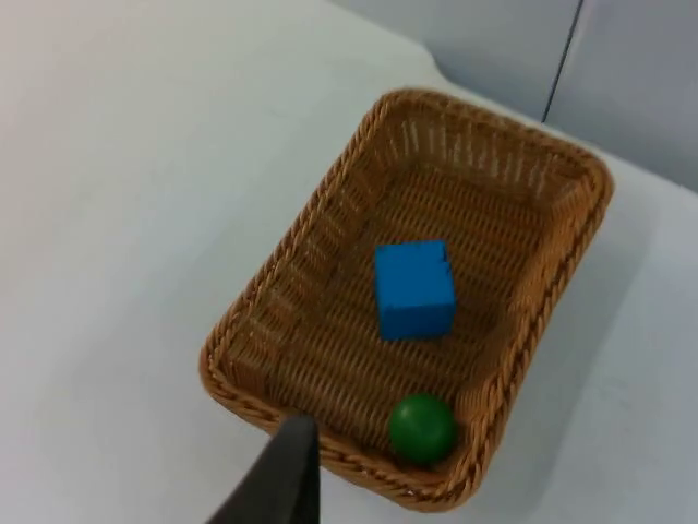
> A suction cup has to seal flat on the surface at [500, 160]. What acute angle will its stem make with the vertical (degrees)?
74 degrees
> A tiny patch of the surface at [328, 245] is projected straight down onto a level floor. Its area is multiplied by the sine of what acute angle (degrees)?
21 degrees
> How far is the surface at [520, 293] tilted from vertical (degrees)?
22 degrees
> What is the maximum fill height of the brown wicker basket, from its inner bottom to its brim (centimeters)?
5 centimeters
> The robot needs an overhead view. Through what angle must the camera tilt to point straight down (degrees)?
31 degrees
